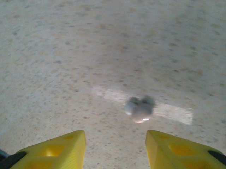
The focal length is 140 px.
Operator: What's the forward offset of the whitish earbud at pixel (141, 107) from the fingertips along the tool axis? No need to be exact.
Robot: Estimated 4 centimeters.
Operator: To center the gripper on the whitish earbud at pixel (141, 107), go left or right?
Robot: I'm going with right.
